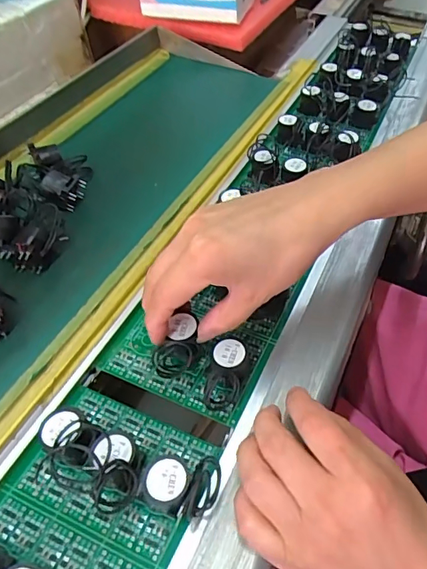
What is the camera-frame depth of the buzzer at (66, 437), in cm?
26.6
